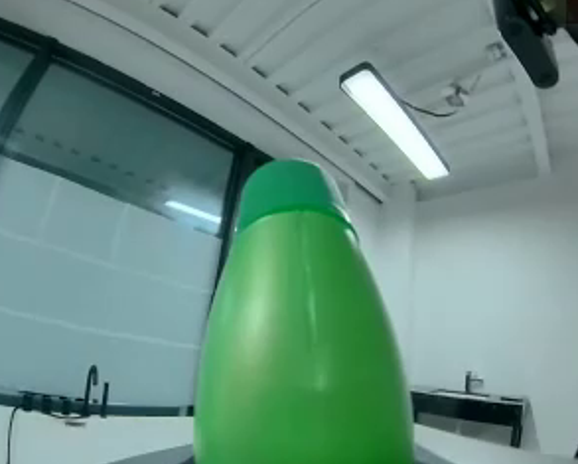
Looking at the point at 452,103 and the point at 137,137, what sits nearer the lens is the point at 452,103.
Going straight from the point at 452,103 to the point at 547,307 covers 159 cm.
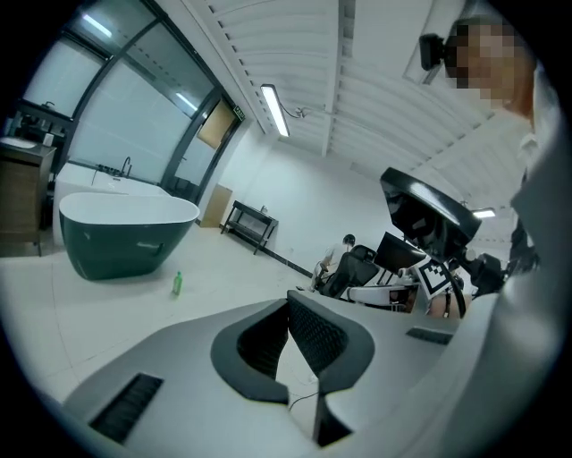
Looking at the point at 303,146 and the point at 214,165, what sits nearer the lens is the point at 214,165.
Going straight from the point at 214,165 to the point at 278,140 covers 161 cm.
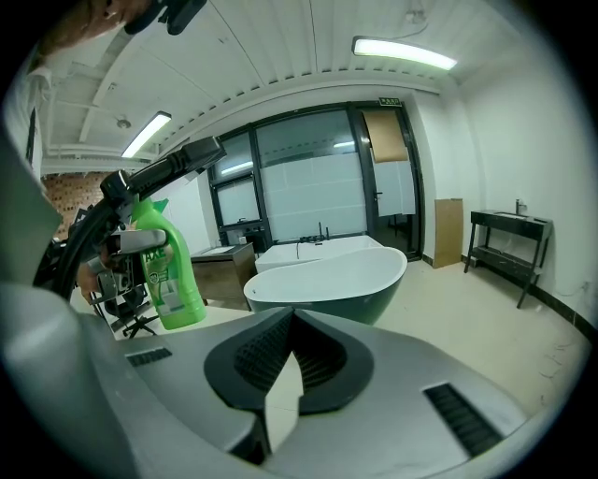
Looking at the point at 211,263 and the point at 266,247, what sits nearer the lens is the point at 211,263.
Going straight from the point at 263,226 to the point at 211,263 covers 95 cm.
